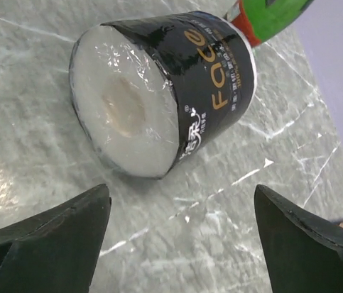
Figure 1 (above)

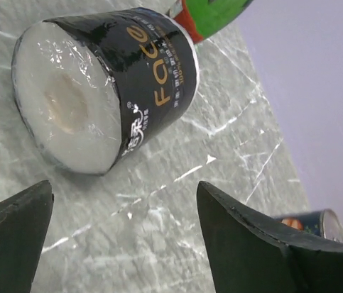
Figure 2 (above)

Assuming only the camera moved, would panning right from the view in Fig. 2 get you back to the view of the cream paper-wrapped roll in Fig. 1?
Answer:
no
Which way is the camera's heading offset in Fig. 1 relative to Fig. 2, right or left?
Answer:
left
